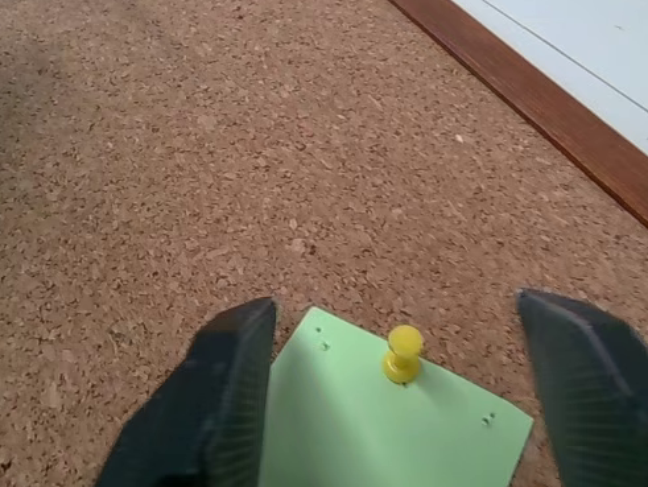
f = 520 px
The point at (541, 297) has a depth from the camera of 10.3 cm.
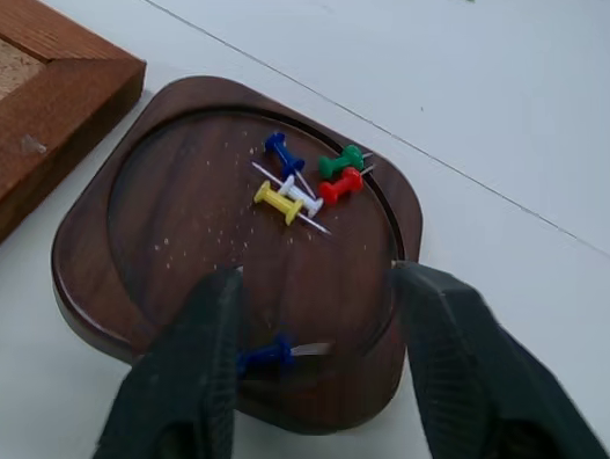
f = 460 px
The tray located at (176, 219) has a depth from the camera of 12.2 cm.
